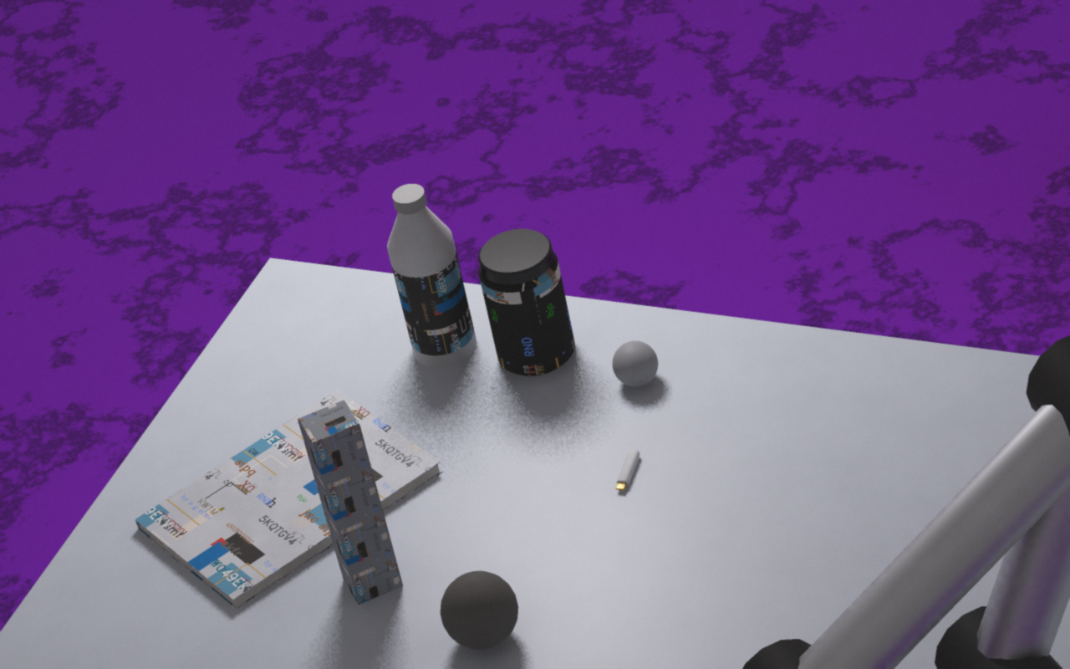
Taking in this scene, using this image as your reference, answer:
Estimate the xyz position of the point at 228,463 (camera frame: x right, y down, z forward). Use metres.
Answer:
(-0.285, 0.120, 2.850)

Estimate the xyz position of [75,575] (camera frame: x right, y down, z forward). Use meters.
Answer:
(-0.417, 0.219, 2.783)

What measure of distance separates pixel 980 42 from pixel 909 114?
213 mm

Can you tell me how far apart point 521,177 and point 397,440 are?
6.426 ft

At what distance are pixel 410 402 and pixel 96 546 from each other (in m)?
0.323

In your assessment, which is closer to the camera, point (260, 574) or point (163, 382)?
point (260, 574)

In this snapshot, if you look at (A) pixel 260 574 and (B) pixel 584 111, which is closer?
(A) pixel 260 574

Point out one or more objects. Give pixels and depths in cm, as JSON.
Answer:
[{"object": "plug", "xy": [628, 469], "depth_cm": 275.6}, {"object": "ball", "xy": [634, 363], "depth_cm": 282.8}]

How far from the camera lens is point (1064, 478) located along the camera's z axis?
2135 millimetres

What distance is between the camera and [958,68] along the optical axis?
15.715ft

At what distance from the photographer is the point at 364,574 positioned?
2672 millimetres

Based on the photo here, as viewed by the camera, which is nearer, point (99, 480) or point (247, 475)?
point (247, 475)

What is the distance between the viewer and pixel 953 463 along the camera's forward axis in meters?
2.702

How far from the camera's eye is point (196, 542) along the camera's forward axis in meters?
2.771

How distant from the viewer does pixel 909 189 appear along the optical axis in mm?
4570

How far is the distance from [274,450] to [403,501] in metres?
0.146

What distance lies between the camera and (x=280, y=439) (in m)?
2.865

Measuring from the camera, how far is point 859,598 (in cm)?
217.6
